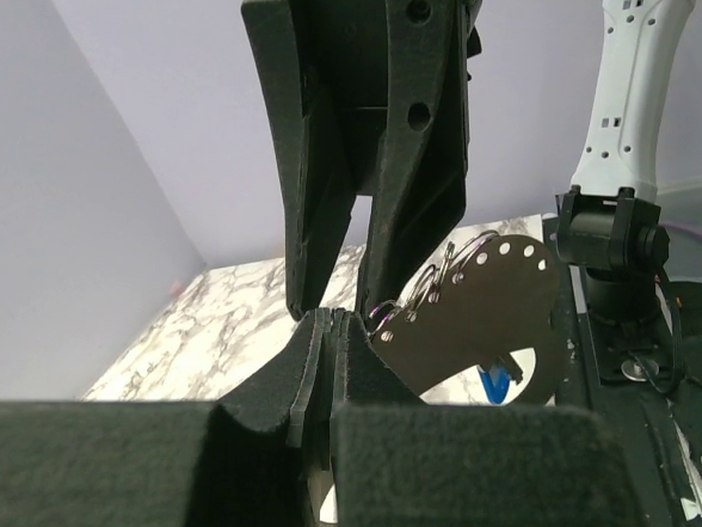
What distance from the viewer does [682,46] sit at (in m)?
0.58

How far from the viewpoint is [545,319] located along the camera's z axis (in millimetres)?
165

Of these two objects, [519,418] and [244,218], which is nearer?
[519,418]

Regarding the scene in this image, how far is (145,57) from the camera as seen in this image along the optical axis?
2.698ft

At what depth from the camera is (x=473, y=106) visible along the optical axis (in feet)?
2.33

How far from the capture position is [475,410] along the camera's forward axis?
0.03m

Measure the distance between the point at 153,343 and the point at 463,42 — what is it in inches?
31.24

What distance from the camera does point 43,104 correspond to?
2.511 ft

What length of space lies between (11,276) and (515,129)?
0.79 meters

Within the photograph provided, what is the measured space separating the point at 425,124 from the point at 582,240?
13.12 inches

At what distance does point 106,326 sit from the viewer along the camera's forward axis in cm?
82.4

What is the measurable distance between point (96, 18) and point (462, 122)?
0.86m

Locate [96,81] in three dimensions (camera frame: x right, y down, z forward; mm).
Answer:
(-469, -334, 859)

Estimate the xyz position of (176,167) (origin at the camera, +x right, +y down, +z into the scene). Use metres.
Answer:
(-0.350, -0.191, 0.938)

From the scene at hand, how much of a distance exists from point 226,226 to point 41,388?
1.442 ft

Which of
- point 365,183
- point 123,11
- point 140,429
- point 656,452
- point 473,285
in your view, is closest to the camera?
point 140,429

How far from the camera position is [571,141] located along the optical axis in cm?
69.8

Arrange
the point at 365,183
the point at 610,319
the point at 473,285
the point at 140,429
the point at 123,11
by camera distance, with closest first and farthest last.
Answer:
the point at 140,429 < the point at 473,285 < the point at 365,183 < the point at 610,319 < the point at 123,11

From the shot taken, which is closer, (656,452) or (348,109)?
(348,109)

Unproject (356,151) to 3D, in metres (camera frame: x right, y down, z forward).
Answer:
(0.002, -0.049, 0.204)

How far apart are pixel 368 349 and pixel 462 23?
12.0 cm

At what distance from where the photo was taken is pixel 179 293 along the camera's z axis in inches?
38.36

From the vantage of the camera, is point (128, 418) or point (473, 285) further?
point (473, 285)
